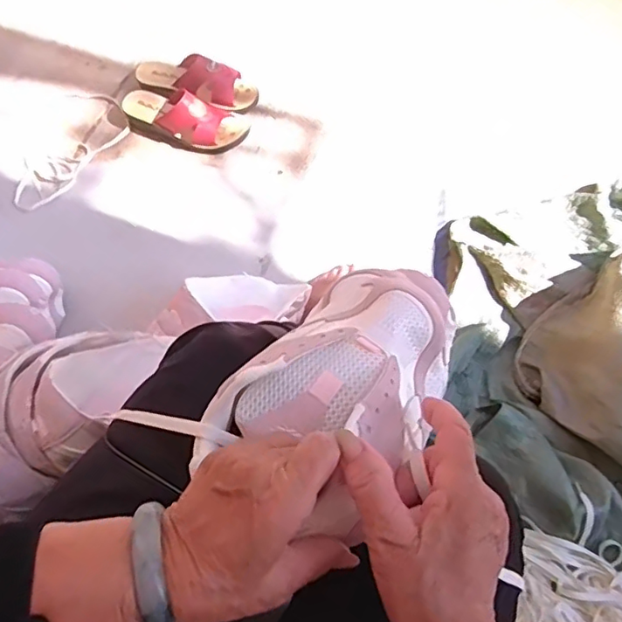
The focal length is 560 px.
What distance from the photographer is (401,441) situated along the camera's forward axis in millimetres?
333

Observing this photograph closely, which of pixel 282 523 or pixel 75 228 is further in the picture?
pixel 75 228

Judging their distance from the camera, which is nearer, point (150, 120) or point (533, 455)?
point (533, 455)

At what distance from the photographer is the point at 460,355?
798mm

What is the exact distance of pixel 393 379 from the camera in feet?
1.151

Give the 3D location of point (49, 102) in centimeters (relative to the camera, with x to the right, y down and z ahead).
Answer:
(-48.9, -39.0, 104.2)

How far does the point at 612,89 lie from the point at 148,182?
0.894 meters

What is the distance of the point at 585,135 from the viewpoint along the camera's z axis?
1018 mm

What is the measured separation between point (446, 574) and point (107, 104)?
1026 mm

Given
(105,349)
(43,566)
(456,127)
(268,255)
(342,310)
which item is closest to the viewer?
(43,566)

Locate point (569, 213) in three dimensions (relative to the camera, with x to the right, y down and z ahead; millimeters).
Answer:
(433, -163, 934)

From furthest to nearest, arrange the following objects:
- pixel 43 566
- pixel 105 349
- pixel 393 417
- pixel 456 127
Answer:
pixel 456 127, pixel 105 349, pixel 393 417, pixel 43 566

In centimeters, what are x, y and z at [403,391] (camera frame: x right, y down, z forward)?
(6.0, 5.3, 36.3)

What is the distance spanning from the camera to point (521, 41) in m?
1.112

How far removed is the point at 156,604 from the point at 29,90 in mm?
1090

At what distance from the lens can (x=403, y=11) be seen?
1135 mm

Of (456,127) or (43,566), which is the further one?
(456,127)

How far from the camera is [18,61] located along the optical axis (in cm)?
108.9

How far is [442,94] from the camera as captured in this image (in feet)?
3.437

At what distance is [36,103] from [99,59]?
0.147m

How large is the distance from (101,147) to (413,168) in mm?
555

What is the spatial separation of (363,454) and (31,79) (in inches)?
43.50

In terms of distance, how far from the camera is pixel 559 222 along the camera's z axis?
0.927m
